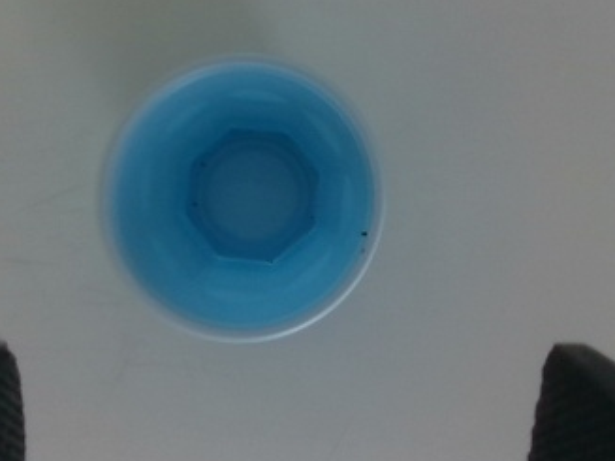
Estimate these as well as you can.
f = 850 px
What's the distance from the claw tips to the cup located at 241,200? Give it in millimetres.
183

